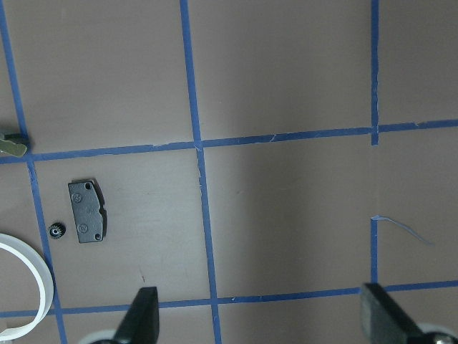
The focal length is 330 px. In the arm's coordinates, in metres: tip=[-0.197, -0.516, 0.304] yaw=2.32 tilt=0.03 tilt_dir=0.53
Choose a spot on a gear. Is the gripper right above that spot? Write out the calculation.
Gear: pixel (56, 229)
Going straight down, the gripper lands at: (242, 183)
Error right in the image ≈ -0.269 m
Error up in the image ≈ -0.062 m
Image right, in the arm's axes = (cos(yaw), sin(yaw)) = (cos(2.32), sin(2.32)) = (-0.681, 0.732)
Image up, in the arm's axes = (-sin(yaw), cos(yaw)) = (-0.732, -0.681)
Move = error right × image right + error up × image up = -0.269 × (-0.681, 0.732) + (-0.062) × (-0.732, -0.681) = (0.229, -0.155) m
New position = tip + move = (-0.197, -0.516) + (0.229, -0.155) = (0.032, -0.671) m
Length of the move = √(0.229² + (-0.155)²) = 0.277 m
Lined up (within 0.02 m)? 0.277 ≥ 0.02, so no
